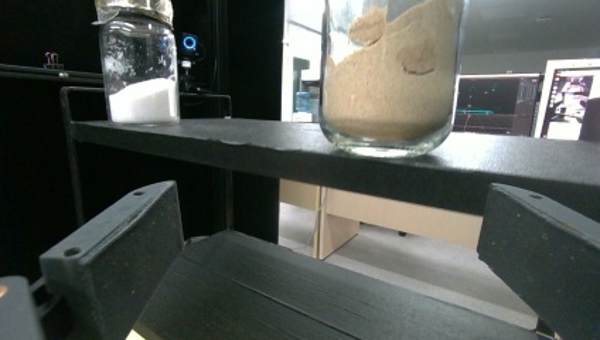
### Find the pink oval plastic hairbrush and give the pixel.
No pink oval plastic hairbrush in view

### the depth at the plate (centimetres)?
No plate in this image

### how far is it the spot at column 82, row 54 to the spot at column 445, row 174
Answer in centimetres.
138 cm

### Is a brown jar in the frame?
Yes

